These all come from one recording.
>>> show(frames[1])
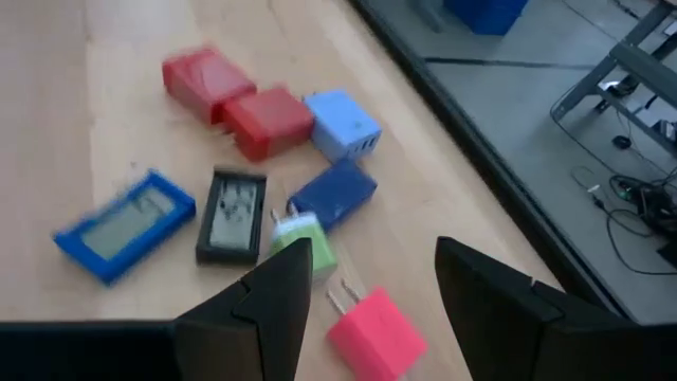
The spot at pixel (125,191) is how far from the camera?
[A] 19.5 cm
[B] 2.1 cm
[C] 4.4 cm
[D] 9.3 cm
[A]
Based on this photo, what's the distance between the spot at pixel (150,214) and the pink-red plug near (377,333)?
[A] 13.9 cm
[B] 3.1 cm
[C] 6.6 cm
[A]
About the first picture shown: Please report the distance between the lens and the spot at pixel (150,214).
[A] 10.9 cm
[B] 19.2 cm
[B]
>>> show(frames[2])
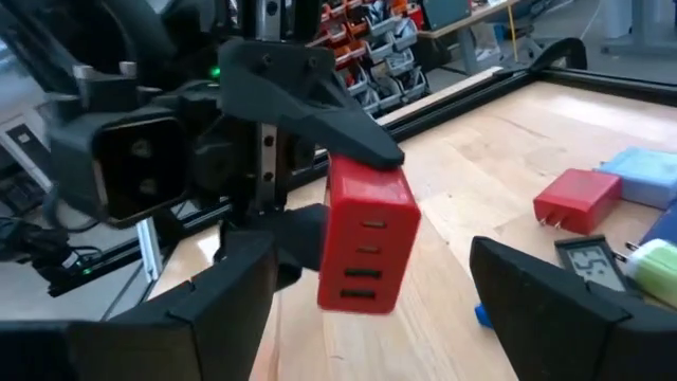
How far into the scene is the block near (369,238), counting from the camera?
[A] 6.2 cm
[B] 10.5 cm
[B]
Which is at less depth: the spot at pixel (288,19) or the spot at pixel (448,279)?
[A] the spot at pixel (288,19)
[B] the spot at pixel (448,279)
[A]
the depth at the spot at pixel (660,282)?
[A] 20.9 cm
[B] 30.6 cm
[A]
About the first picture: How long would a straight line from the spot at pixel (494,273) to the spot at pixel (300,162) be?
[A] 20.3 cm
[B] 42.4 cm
[A]
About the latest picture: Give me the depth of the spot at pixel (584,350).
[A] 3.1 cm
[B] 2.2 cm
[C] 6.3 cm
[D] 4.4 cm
[C]
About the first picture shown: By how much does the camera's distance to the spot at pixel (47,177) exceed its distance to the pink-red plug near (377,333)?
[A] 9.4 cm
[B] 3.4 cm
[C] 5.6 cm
[B]
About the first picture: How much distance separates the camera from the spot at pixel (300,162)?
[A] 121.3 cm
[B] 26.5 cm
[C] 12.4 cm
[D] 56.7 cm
[B]
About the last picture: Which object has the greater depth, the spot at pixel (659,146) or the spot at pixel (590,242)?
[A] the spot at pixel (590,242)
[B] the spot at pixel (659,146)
[B]
